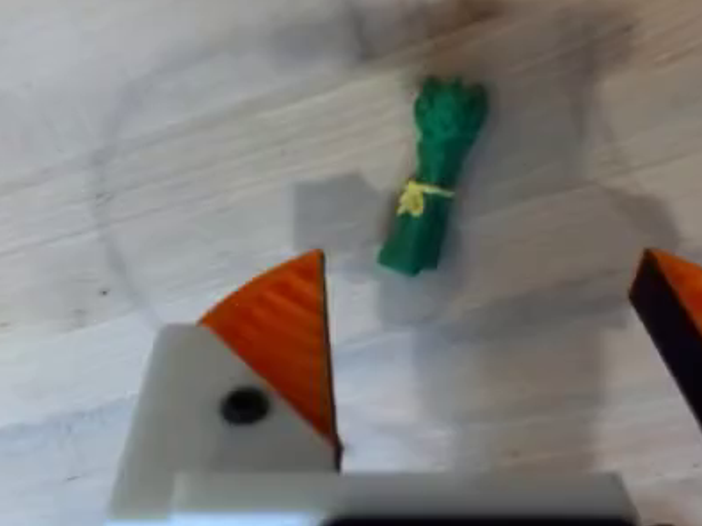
how far between the spot at (41, 466) and the spot at (127, 25)
(A) 12 centimetres
(B) 27 centimetres
(C) 41 centimetres
(D) 18 centimetres
Answer:
B
Taking 20 centimetres as the threshold, is the spot at (41, 466) beyond it from the camera?
(A) No
(B) Yes
Answer:
B
Please report the distance between the lens and the spot at (407, 450).
(A) 37 centimetres
(B) 136 centimetres
(C) 71 centimetres
Answer:
A
Let me know the depth of the spot at (127, 25).
(A) 21 centimetres
(B) 33 centimetres
Answer:
B
Is the spot at (598, 164) nearer than 20 centimetres to the camera or not?
(A) No
(B) Yes
Answer:
A
Can you tell how far the spot at (653, 411) is from the camera?
(A) 35 centimetres
(B) 17 centimetres
(C) 4 centimetres
(D) 9 centimetres
Answer:
A
